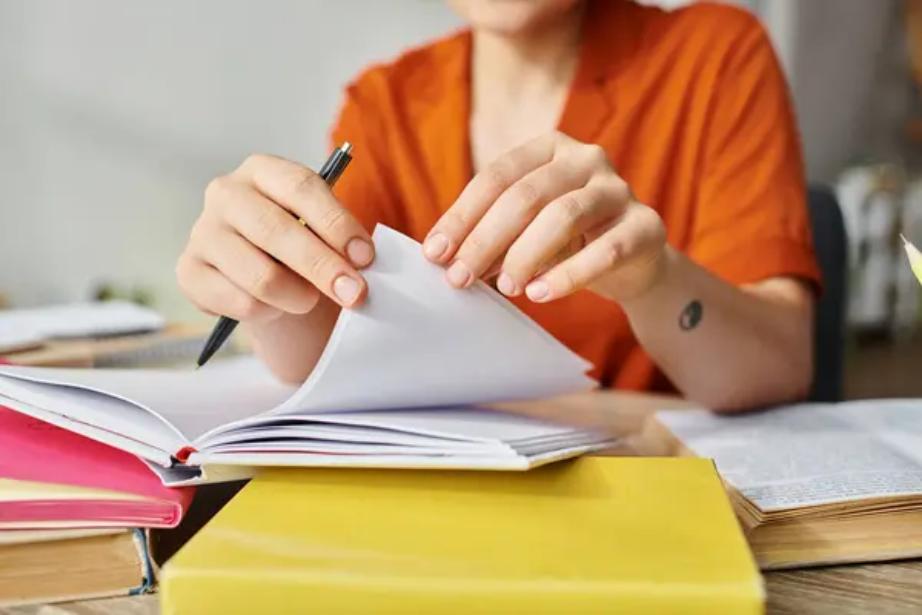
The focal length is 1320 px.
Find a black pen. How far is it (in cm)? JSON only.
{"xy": [231, 323], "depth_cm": 69.2}
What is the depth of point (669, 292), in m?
0.759
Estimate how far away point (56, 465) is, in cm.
57.8
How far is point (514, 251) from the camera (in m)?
0.627
